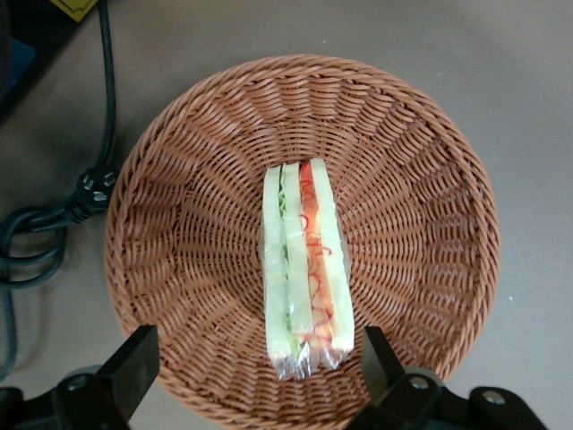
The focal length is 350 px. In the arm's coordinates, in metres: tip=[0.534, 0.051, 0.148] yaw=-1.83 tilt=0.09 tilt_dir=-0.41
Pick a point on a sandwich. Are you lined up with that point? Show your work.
Sandwich: at (303, 269)
Where the gripper would land: (266, 307)
Error right in the image: about 0.022 m
Error up in the image: about 0.018 m
Image right, in the arm's axes = (cos(yaw), sin(yaw)) = (cos(-1.83), sin(-1.83)) = (-0.256, -0.967)
Image up, in the arm's axes = (-sin(yaw), cos(yaw)) = (0.967, -0.256)
Move = error right * image right + error up * image up = 0.022 * (-0.256, -0.967) + 0.018 * (0.967, -0.256) = (0.012, -0.026) m
New position = tip + move = (0.534, 0.051) + (0.012, -0.026) = (0.546, 0.025) m
Length of the move = sqrt(0.012^2 + (-0.026)^2) = 0.029 m
Lined up (within 0.02 m)? 0.029 >= 0.02, so no
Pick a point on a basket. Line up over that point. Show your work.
Basket: at (179, 269)
Where the gripper would land: (266, 307)
Error right in the image: about -0.080 m
Error up in the image: about 0.001 m
Image right, in the arm's axes = (cos(yaw), sin(yaw)) = (cos(-1.83), sin(-1.83)) = (-0.256, -0.967)
Image up, in the arm's axes = (-sin(yaw), cos(yaw)) = (0.967, -0.256)
Move = error right * image right + error up * image up = -0.080 * (-0.256, -0.967) + 0.001 * (0.967, -0.256) = (0.021, 0.077) m
New position = tip + move = (0.534, 0.051) + (0.021, 0.077) = (0.555, 0.128) m
Length of the move = sqrt(0.021^2 + 0.077^2) = 0.080 m
Lined up already (within 0.02 m)? 0.080 >= 0.02, so no
